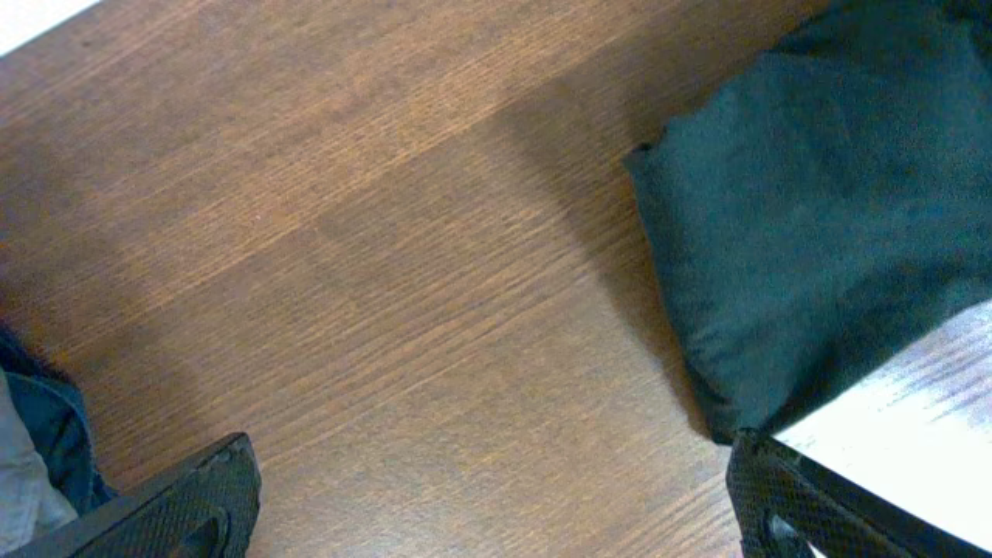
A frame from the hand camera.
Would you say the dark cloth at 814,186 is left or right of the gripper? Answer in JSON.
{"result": "right"}

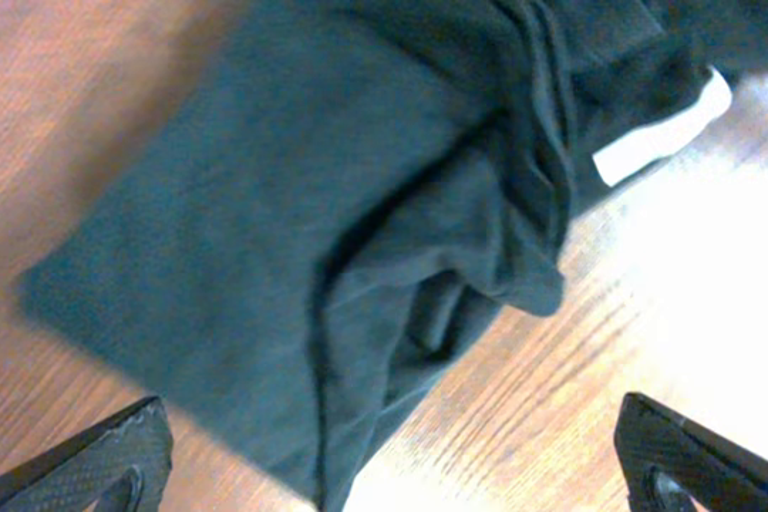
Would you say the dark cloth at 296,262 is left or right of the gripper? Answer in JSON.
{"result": "left"}

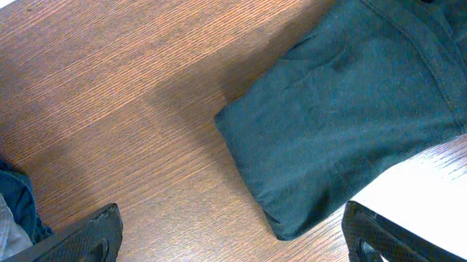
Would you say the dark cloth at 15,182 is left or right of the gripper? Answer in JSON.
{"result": "left"}

